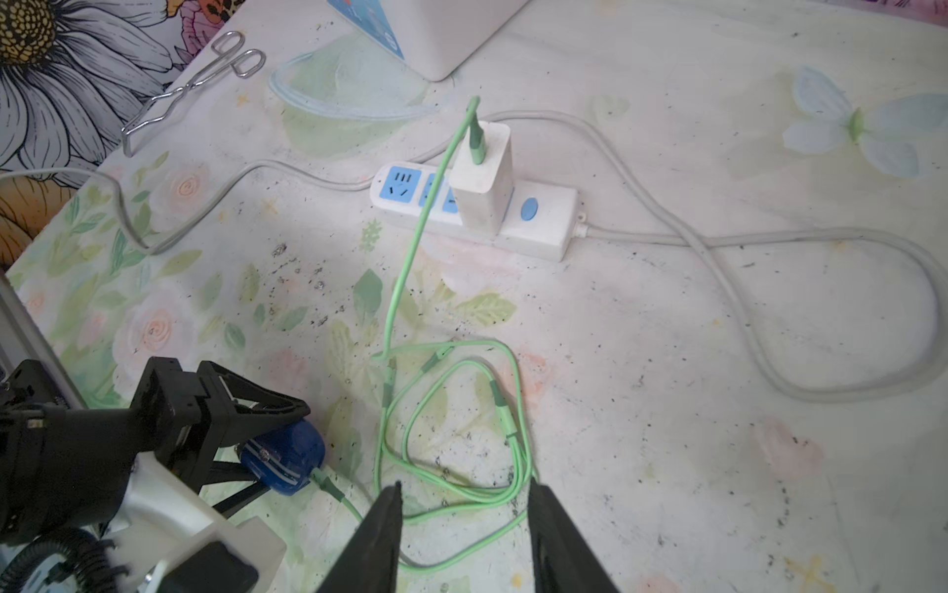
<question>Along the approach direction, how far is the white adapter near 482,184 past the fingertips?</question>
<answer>178 mm.</answer>
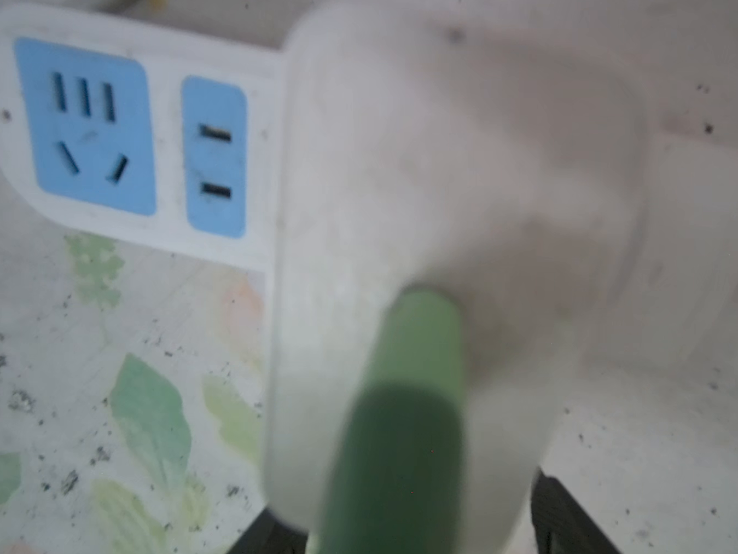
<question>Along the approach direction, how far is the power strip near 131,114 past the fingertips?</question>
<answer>40 mm.</answer>
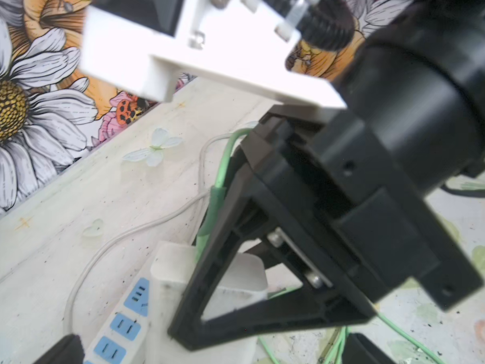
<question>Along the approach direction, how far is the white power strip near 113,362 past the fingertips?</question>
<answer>106 mm.</answer>
